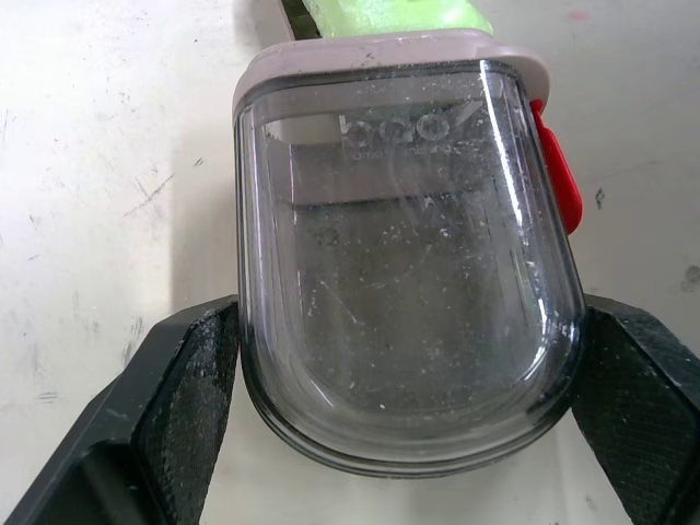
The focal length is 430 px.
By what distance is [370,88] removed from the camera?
92mm

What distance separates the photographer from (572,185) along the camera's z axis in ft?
0.312

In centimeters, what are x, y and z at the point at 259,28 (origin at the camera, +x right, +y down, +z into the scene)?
(-3.4, -8.6, 15.5)

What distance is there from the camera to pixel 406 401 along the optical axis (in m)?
0.078

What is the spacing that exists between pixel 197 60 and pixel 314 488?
14.4 cm

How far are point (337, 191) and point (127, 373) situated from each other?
0.167ft

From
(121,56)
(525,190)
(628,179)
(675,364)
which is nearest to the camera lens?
(675,364)

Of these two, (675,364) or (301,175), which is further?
(301,175)

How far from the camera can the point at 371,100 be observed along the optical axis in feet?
0.301

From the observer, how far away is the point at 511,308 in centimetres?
8.0

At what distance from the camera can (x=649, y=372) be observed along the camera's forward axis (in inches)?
2.58

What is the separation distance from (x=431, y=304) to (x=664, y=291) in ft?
0.241

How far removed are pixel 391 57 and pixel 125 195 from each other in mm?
92

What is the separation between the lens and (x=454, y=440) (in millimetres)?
76

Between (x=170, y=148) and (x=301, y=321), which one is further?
(x=170, y=148)

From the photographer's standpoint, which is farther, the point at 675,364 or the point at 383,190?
the point at 383,190

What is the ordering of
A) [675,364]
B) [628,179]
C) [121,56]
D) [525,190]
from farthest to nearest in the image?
[121,56]
[628,179]
[525,190]
[675,364]

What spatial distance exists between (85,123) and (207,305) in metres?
0.100

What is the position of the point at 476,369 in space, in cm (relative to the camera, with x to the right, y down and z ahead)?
(2.3, 1.9, 7.8)

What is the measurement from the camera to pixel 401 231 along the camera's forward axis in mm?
87

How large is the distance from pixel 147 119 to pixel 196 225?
0.160ft

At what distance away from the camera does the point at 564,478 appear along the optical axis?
0.096 meters

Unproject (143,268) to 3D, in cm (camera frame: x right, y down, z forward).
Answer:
(-5.9, 0.1, 12.1)
